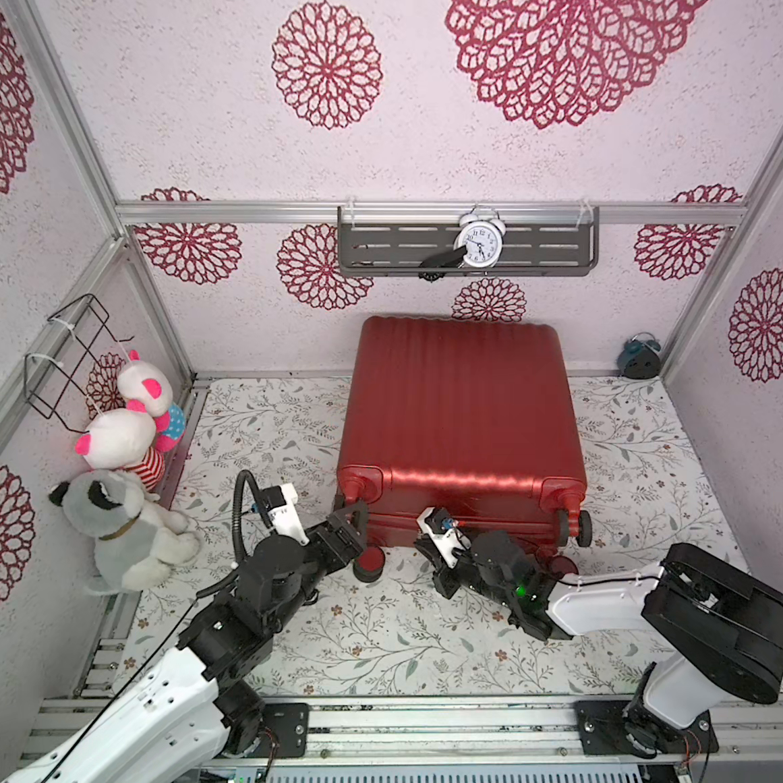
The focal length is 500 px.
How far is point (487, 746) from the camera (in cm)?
74.7
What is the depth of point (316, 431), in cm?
112.9
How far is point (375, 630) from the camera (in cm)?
85.6
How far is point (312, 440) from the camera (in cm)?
111.3
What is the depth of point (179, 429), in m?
1.058
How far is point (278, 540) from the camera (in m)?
0.589
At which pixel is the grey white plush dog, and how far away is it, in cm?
(131, 529), 84.5 cm
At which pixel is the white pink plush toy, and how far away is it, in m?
(146, 388), 0.937 m
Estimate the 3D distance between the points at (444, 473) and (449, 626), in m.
0.283
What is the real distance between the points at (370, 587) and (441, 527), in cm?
24.4
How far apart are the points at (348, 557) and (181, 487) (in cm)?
53.2
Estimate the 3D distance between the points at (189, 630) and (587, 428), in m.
0.899
